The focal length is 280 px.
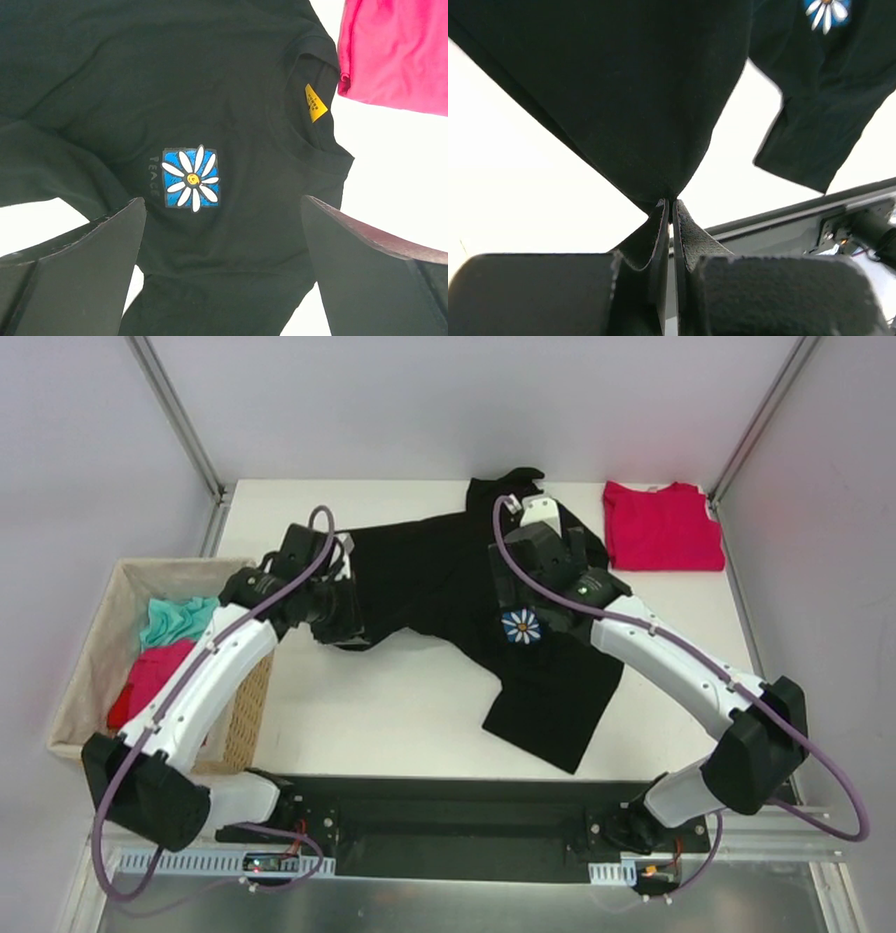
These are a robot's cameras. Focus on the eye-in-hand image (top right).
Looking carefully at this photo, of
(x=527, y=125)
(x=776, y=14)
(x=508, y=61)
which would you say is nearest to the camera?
(x=508, y=61)

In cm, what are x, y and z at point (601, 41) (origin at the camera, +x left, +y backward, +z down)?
(6.6, -24.8, -11.9)

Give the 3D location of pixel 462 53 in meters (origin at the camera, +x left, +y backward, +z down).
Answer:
(0.176, -0.226, -0.099)

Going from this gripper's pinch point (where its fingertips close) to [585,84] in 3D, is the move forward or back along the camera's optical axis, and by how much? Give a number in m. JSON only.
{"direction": "forward", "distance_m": 0.109}

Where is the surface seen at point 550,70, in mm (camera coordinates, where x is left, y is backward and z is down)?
(111, -245, -92)

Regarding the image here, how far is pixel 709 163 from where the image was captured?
1.183 feet

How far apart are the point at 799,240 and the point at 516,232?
17.80 inches

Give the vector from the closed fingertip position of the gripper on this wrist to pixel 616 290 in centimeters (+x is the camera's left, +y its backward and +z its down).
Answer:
(0.5, 11.7, -0.3)

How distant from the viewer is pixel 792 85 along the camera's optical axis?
353 mm

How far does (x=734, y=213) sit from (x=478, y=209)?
32.4 cm

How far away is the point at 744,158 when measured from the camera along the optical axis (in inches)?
14.92

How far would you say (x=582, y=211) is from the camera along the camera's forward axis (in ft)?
1.058

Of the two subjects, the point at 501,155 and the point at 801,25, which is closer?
the point at 501,155

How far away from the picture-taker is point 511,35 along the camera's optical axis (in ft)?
0.740

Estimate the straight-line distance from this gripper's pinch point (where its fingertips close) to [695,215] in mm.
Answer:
246

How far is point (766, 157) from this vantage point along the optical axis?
389 mm

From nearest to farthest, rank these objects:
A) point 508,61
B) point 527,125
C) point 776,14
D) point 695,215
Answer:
point 508,61, point 527,125, point 776,14, point 695,215

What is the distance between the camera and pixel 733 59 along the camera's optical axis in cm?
27.7

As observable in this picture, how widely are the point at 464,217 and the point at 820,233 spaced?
1.786 feet

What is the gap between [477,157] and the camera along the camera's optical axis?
26.1 centimetres

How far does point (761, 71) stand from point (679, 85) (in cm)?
12.0

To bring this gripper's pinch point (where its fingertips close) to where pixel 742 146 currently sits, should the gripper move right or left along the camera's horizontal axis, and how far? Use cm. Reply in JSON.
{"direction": "right", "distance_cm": 9.4}

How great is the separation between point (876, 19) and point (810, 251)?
0.391m

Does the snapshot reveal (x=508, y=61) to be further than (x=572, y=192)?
No

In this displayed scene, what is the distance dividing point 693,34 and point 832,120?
26.5cm

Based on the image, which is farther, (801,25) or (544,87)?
(801,25)

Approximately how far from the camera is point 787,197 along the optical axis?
0.445 meters
